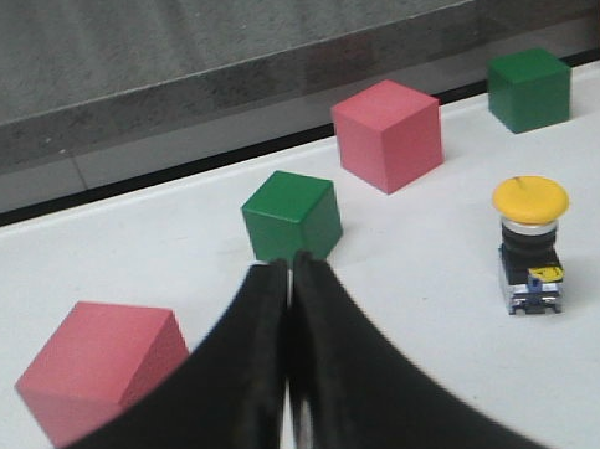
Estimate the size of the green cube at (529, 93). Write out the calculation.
Real size ~ 6.6 cm
Endpoints: (529, 50), (529, 129)
Size in pixels = 129 - 50 = 79 px
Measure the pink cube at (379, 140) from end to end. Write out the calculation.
Real size ~ 8.8 cm
Endpoints: (341, 159), (439, 111)
Size in pixels = sqrt((439 - 341)**2 + (159 - 111)**2) = 109 px
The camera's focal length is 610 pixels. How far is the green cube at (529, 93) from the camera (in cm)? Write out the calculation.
Distance = focal length * real size / size in pixels = 610 * 6.6 / 79 = 51.0 cm
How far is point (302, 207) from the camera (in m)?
0.403
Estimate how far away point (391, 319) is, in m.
0.376
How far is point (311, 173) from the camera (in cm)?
52.1
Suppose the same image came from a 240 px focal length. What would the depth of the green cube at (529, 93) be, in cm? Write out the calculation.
Distance = focal length * real size / size in pixels = 240 * 6.6 / 79 = 20.1 cm
